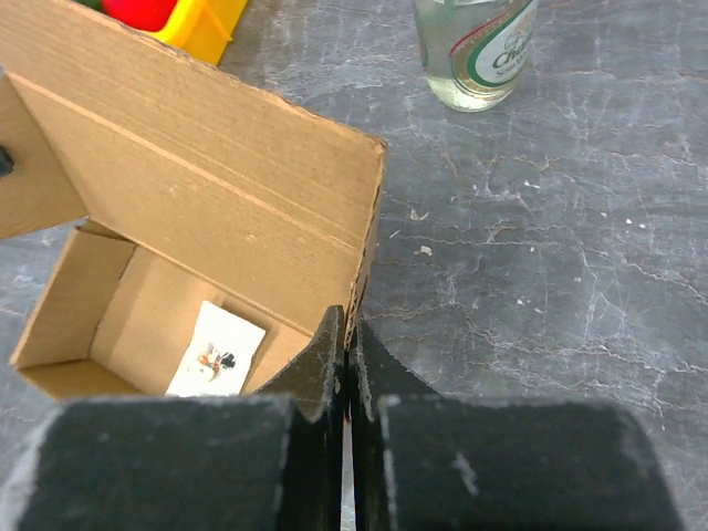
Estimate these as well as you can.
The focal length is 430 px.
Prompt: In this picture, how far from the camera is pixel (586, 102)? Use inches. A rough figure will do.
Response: 11 inches

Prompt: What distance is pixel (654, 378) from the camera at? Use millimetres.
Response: 226 millimetres

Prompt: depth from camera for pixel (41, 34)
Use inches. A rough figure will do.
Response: 6 inches

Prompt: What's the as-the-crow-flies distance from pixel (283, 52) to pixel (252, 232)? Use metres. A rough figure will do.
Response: 0.23 metres

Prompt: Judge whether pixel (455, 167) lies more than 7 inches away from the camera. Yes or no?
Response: Yes

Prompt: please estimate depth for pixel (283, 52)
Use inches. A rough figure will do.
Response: 14 inches

